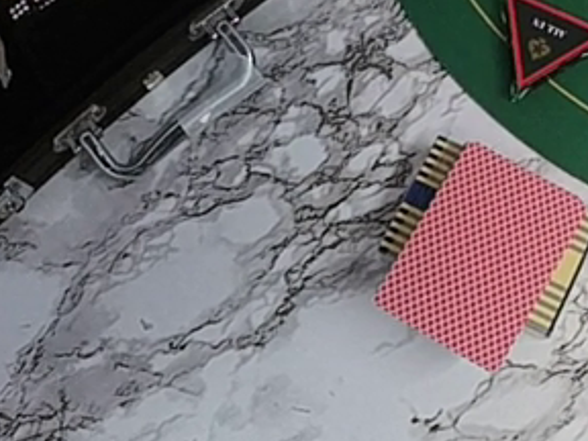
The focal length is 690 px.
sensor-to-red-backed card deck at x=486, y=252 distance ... 294 mm
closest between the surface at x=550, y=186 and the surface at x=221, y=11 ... the surface at x=550, y=186
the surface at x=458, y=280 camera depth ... 294 mm
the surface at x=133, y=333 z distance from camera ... 355 mm
